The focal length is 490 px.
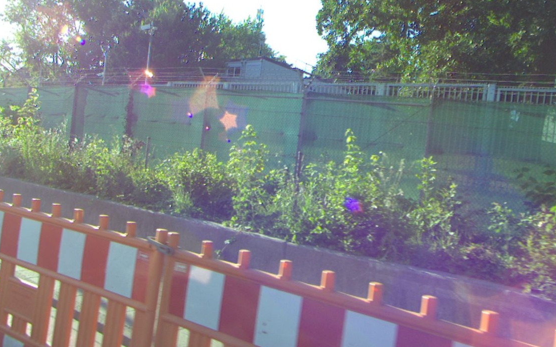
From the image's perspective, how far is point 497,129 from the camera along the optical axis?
734 cm

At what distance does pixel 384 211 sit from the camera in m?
5.32

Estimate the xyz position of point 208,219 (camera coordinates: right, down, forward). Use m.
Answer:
(-0.90, 0.57, 6.33)

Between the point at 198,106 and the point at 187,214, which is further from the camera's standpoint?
the point at 198,106

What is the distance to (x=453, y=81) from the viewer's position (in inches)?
540

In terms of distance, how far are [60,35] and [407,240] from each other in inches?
2306

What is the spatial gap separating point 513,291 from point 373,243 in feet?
4.41

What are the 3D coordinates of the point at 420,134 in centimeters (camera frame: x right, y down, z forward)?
(230, -60, 801)

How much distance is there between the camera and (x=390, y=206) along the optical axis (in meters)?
5.07

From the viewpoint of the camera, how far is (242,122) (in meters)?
10.1

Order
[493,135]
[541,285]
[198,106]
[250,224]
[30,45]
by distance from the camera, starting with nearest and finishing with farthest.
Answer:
[541,285], [250,224], [493,135], [198,106], [30,45]

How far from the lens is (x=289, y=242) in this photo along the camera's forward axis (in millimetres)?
5412

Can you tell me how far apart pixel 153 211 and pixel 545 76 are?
5.67 meters

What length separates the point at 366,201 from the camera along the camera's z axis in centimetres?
545

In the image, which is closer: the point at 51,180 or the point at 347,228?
the point at 347,228

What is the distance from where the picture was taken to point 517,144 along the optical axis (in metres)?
7.17

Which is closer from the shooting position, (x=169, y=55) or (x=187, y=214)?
(x=187, y=214)

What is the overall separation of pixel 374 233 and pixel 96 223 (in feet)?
13.8

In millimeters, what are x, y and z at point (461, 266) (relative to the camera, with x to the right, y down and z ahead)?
(1809, 881, 4886)

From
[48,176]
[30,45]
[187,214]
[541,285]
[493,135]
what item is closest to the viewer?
[541,285]

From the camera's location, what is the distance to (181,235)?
6176 millimetres

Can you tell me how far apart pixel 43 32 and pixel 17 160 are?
50.9 meters

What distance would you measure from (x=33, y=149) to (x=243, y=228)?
520 centimetres
